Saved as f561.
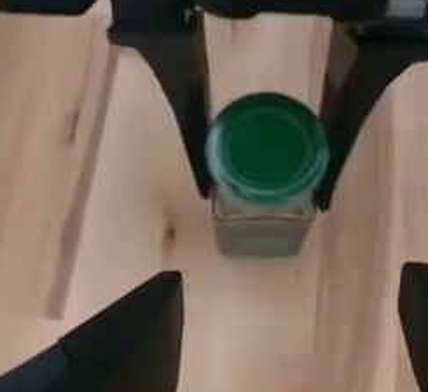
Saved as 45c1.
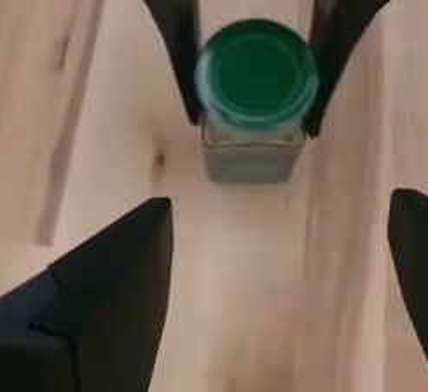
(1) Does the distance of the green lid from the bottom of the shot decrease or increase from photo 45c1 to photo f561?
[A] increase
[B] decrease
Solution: B
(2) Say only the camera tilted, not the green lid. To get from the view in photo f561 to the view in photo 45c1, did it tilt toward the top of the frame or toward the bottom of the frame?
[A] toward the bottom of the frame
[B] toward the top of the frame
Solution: A
